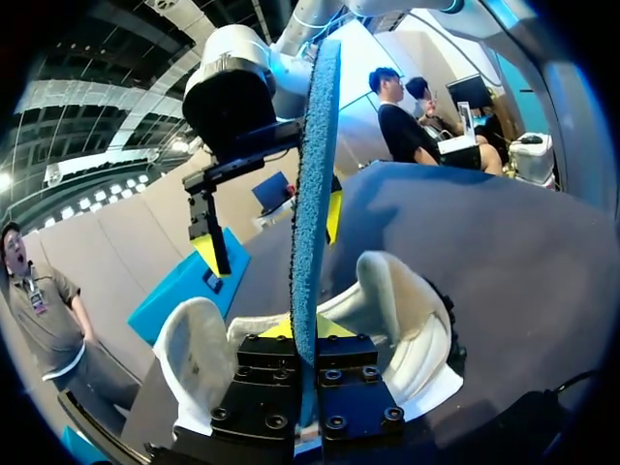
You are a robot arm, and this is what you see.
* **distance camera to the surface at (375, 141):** 173.7 centimeters
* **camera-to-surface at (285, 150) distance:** 16.7 centimeters
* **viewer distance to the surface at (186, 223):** 220.6 centimeters
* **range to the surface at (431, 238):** 25.8 centimeters
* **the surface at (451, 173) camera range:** 37.0 centimeters
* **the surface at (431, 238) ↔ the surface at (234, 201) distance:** 248.1 centimeters
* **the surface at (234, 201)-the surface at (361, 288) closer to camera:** The surface at (361, 288)
